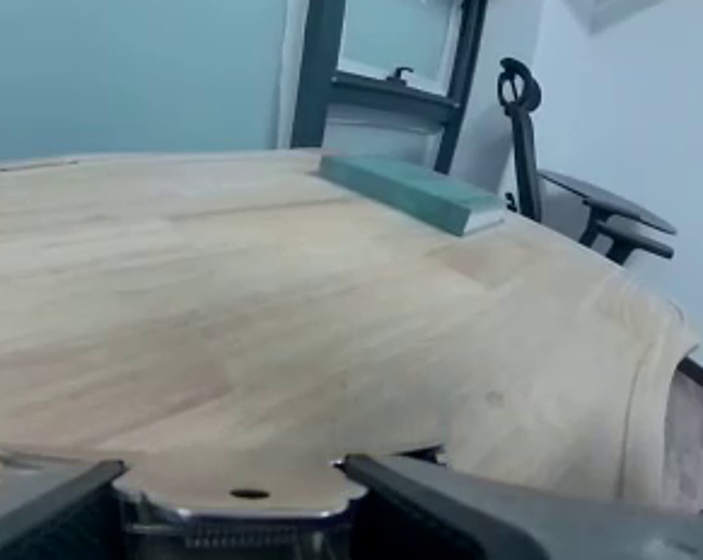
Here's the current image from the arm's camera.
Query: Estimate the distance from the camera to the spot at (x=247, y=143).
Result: The depth is 104.2 cm.
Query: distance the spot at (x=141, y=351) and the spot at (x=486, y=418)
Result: Best guess: 18.4 cm.
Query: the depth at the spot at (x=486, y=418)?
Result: 19.2 cm.
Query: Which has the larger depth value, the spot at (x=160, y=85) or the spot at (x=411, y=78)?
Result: My answer is the spot at (x=411, y=78).
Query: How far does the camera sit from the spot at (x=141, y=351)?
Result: That's 16.0 cm.
